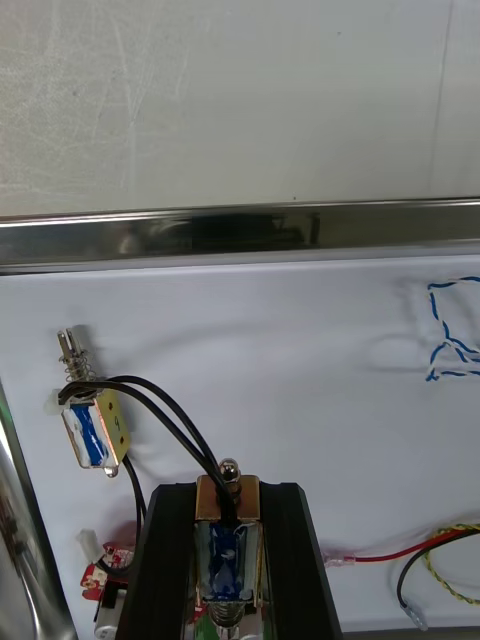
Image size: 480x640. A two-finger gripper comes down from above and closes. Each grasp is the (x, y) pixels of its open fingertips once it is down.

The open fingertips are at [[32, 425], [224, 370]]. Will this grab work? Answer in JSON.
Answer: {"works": true}

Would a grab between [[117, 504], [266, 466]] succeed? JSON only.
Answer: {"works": false, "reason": "misses"}

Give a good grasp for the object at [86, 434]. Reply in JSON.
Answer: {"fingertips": [[115, 495], [117, 315]]}

